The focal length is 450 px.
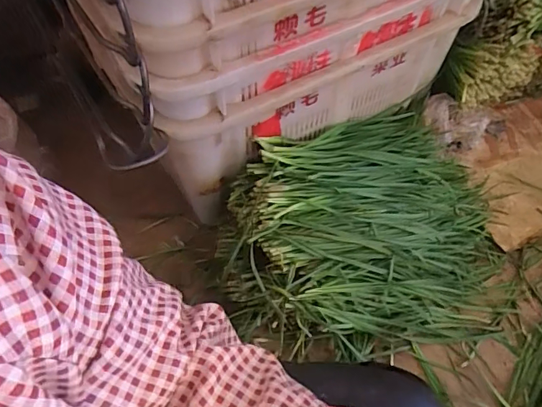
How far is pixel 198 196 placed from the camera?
2.739ft

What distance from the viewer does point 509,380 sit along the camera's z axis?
795mm

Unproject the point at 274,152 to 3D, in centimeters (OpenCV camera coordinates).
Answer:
(0.6, -8.7, 75.6)

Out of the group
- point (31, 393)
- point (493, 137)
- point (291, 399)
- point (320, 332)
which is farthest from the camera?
point (493, 137)

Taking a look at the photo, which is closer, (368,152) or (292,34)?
(292,34)

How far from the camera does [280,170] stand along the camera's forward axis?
0.746 meters

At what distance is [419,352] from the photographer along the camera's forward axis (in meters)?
0.816

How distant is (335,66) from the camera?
0.749m

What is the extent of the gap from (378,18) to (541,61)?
0.625 metres

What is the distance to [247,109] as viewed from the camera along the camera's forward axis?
66.7 centimetres

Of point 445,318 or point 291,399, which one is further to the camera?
point 445,318

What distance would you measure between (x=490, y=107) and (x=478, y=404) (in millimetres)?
746

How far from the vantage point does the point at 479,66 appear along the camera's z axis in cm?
91.1

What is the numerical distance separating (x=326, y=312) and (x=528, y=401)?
1.282ft

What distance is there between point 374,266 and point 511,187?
44.7cm

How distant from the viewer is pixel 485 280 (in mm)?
898

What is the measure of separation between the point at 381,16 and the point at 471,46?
0.341 metres

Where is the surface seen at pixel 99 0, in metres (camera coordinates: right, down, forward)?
(-0.201, -0.238, 0.529)

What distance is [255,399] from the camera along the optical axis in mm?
280

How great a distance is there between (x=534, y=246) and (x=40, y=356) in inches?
40.19

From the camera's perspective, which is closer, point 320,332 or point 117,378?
point 117,378

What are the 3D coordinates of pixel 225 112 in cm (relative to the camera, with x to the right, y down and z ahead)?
(-6.6, -13.1, 64.7)

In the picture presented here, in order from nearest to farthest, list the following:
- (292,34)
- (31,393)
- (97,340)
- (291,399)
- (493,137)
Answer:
1. (31,393)
2. (97,340)
3. (291,399)
4. (292,34)
5. (493,137)
